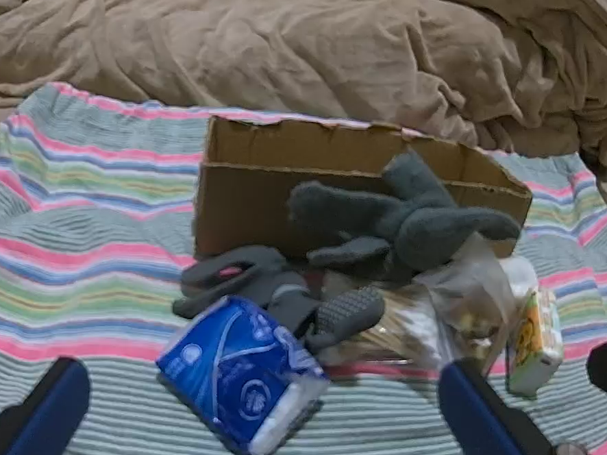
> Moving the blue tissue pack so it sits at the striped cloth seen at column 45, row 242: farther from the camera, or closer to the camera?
farther
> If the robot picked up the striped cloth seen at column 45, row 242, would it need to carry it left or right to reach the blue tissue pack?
right
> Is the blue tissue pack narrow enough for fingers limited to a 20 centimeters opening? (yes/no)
Yes.
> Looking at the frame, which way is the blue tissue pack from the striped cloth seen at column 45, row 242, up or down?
down
